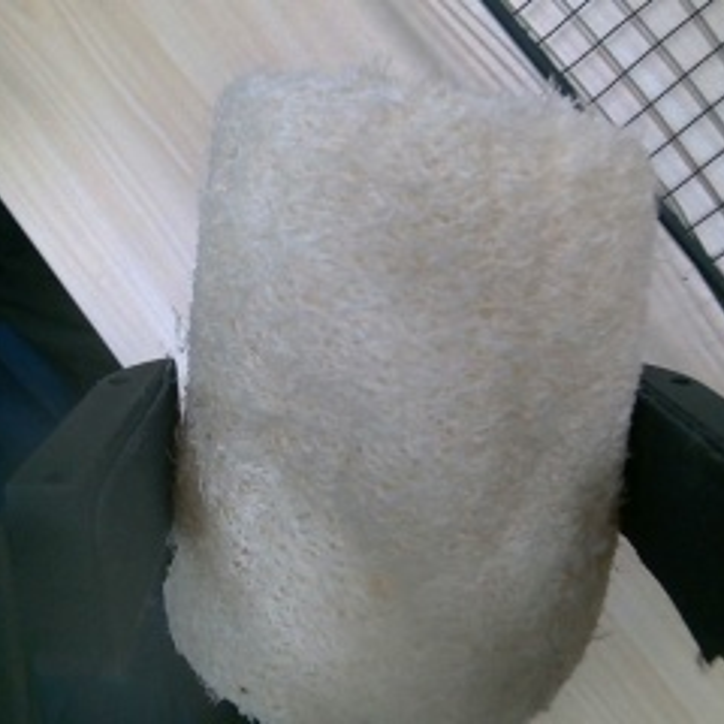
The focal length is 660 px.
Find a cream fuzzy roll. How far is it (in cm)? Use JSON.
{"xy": [426, 233], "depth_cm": 6.7}
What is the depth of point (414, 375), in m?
0.071
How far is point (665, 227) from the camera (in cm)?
21.6
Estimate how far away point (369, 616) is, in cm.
7.7
